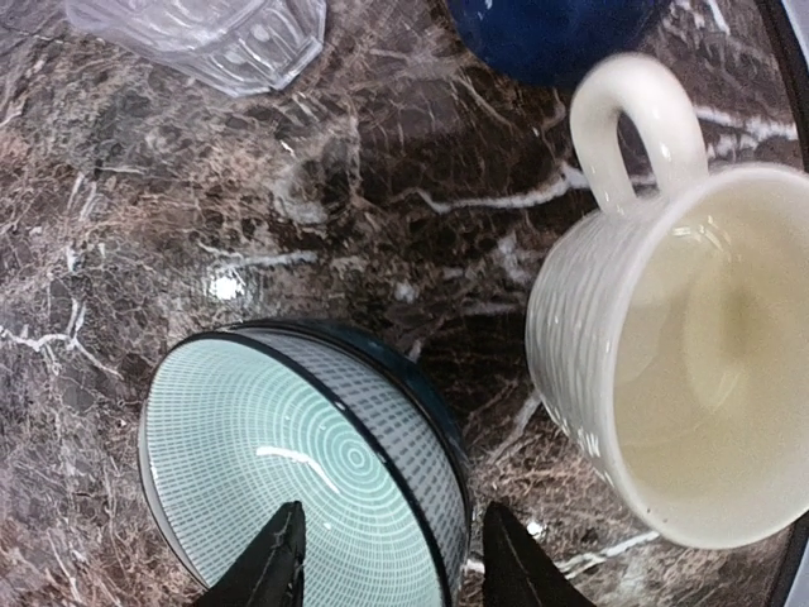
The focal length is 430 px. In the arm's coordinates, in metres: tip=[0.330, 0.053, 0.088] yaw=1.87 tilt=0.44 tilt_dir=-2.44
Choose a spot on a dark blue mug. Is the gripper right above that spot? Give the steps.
Dark blue mug: pixel (556, 32)
Spot straight below the gripper: (429, 424)
Error right in the image ≈ 0.045 m
Error up in the image ≈ 0.133 m
Image right, in the arm's axes = (cos(yaw), sin(yaw)) = (cos(1.87), sin(1.87)) = (-0.295, 0.956)
Image up, in the arm's axes = (-sin(yaw), cos(yaw)) = (-0.956, -0.295)
Move = error right × image right + error up × image up = 0.045 × (-0.295, 0.956) + 0.133 × (-0.956, -0.295) = (-0.140, 0.004) m
Target = tip + move = (0.330, 0.053) + (-0.140, 0.004) = (0.190, 0.057) m
Distance to move = √((-0.140)² + 0.004²) = 0.140 m
Lined up (within 0.02 m)? 0.140 ≥ 0.02, so no
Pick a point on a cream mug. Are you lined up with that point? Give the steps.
Cream mug: pixel (709, 380)
Spot straight below the gripper: (429, 424)
Error right in the image ≈ 0.117 m
Error up in the image ≈ 0.018 m
Image right, in the arm's axes = (cos(yaw), sin(yaw)) = (cos(1.87), sin(1.87)) = (-0.295, 0.956)
Image up, in the arm's axes = (-sin(yaw), cos(yaw)) = (-0.956, -0.295)
Move = error right × image right + error up × image up = 0.117 × (-0.295, 0.956) + 0.018 × (-0.956, -0.295) = (-0.052, 0.107) m
Target = tip + move = (0.330, 0.053) + (-0.052, 0.107) = (0.278, 0.160) m
Distance to move = √((-0.052)² + 0.107²) = 0.119 m
Lined up (within 0.02 m)? 0.119 ≥ 0.02, so no
